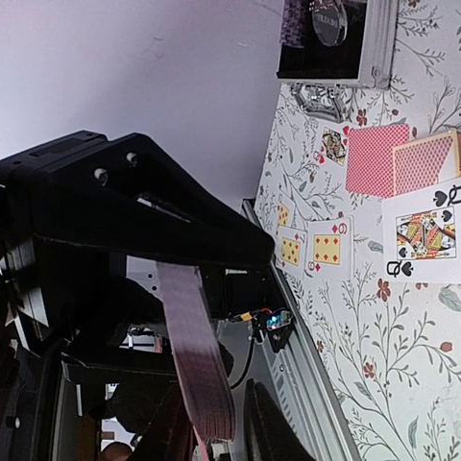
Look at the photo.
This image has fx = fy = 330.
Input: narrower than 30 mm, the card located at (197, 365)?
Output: Yes.
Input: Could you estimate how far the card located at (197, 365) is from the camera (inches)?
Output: 3.0 in.
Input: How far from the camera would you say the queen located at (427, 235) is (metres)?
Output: 0.182 m.
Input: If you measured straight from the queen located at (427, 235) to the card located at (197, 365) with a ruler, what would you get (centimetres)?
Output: 18.1 cm.
